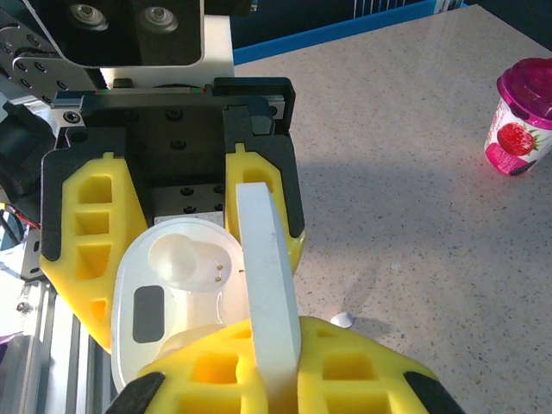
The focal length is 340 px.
Seen from the gripper's frame, the fingertips reach the lid seen at x=523, y=85 by moving 253 mm right, 35 mm up and 301 mm forward.
The scene depth at the pink-lidded cup is 367 mm.
The lateral shift required before the jaws line up with the pink-lidded cup is 263 mm right.
